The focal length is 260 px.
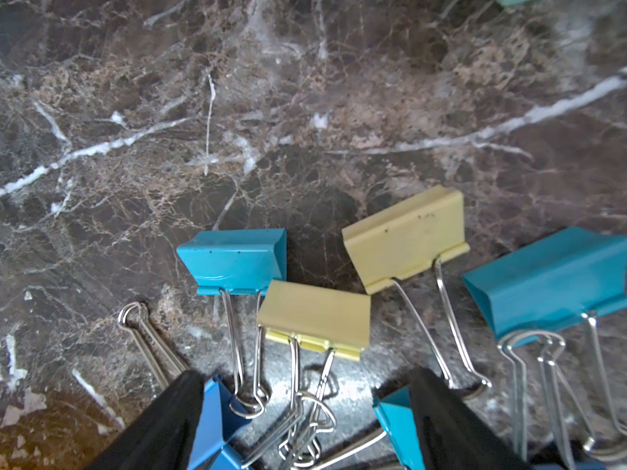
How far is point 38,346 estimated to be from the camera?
17.3cm

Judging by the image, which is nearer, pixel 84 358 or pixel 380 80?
pixel 380 80

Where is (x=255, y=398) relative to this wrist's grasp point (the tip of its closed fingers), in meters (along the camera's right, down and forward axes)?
(-0.030, 0.038, 0.056)

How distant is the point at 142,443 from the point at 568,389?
0.174m

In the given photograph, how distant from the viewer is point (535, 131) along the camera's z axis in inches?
4.88

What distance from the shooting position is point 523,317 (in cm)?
11.5

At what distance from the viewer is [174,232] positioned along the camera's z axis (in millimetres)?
153

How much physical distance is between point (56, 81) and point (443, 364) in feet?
0.902

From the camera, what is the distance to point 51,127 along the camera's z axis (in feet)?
0.533

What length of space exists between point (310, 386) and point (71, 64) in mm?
232

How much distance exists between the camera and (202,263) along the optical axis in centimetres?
13.2

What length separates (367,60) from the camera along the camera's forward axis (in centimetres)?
13.2

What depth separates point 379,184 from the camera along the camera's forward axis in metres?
0.135

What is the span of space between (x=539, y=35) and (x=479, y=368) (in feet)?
0.479

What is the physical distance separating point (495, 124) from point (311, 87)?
0.293 feet

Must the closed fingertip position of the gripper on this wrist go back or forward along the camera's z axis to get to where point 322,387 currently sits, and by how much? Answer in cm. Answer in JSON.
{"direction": "forward", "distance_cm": 5.0}

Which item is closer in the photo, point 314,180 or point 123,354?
point 314,180

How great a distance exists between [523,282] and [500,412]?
70mm

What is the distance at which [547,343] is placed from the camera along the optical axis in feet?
0.384

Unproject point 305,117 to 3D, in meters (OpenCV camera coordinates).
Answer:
(-0.004, -0.058, 0.138)

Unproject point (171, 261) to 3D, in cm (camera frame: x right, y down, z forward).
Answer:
(-8.6, 1.5, 15.5)

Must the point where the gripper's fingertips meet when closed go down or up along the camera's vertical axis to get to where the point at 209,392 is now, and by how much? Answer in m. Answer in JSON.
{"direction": "down", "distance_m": 0.033}

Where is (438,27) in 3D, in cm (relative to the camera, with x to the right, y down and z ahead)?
(5.8, -9.1, 12.7)

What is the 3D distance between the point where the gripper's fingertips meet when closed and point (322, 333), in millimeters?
24

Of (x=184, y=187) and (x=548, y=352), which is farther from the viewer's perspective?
(x=184, y=187)
